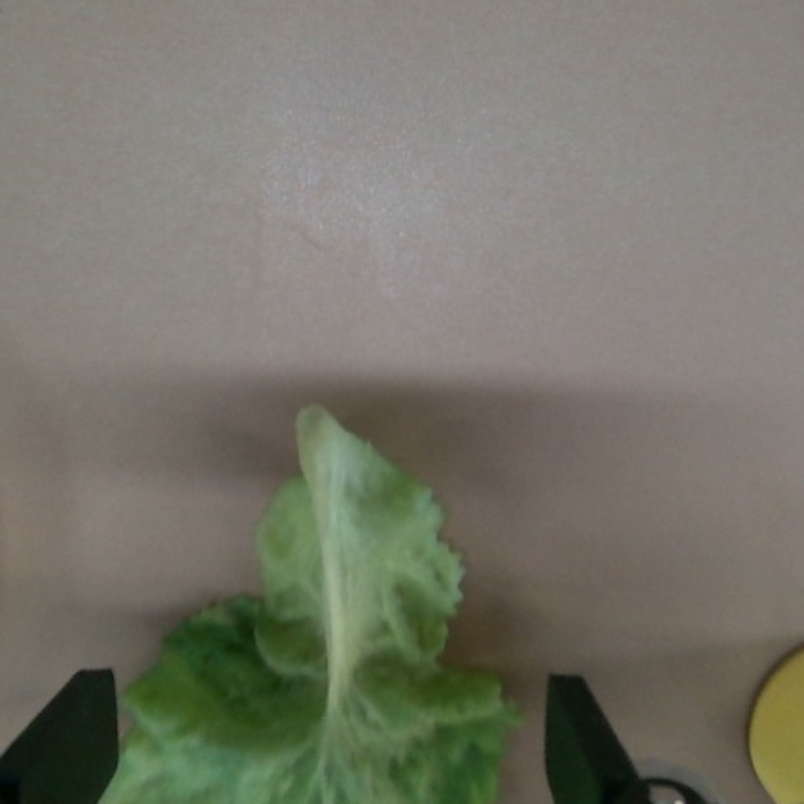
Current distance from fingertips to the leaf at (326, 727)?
Roughly 52 mm.
